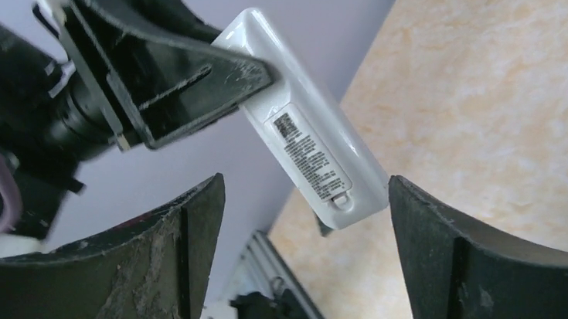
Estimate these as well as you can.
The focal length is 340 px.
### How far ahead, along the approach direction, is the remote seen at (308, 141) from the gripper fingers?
1.3 in

